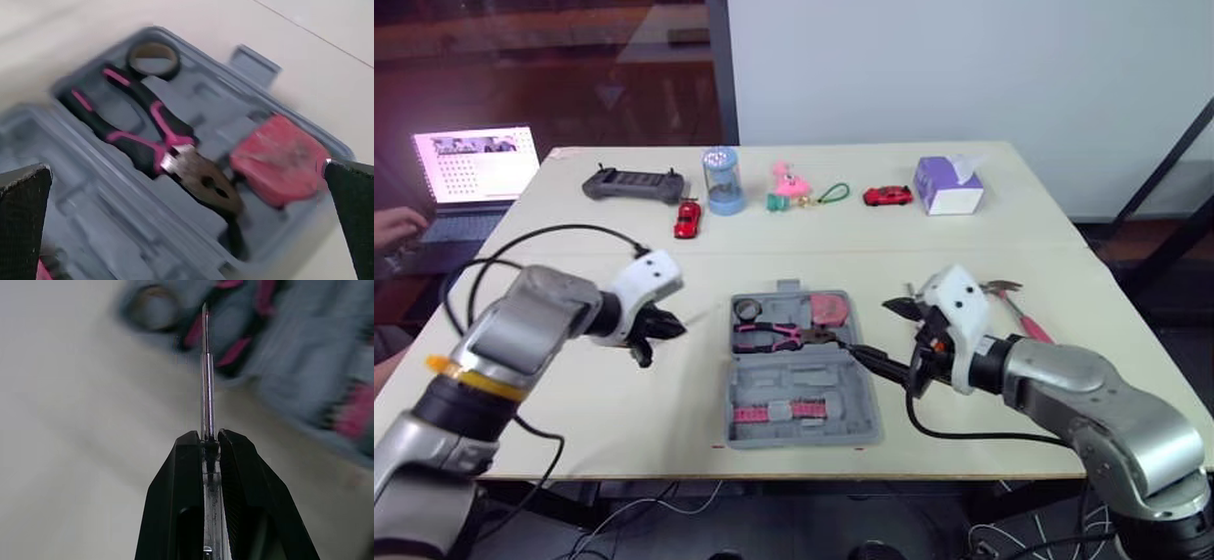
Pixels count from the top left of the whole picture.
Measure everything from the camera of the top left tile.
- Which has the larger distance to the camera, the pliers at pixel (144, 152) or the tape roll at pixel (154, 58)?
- the tape roll
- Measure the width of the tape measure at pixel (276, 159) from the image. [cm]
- around 5.9 cm
